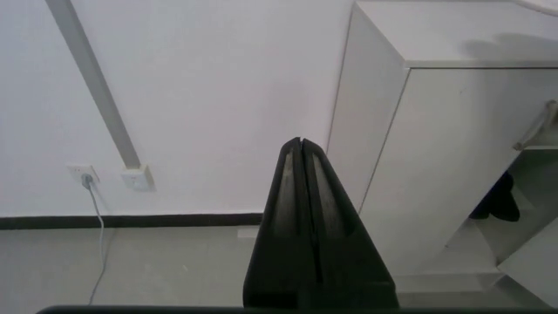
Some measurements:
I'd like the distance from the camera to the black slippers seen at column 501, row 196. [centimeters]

Approx. 66.2 centimeters

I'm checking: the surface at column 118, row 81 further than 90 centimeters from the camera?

No

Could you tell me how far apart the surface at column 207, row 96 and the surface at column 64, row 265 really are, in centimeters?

Approx. 72.5 centimeters

